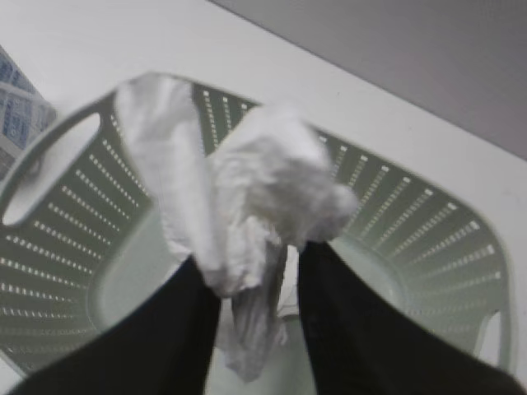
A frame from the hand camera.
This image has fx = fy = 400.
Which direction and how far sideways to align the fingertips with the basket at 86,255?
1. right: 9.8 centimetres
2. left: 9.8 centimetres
2. left: 9.8 centimetres

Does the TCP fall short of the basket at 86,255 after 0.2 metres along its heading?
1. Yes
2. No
2. No

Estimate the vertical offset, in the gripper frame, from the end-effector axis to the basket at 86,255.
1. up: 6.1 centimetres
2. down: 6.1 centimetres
2. down: 6.1 centimetres

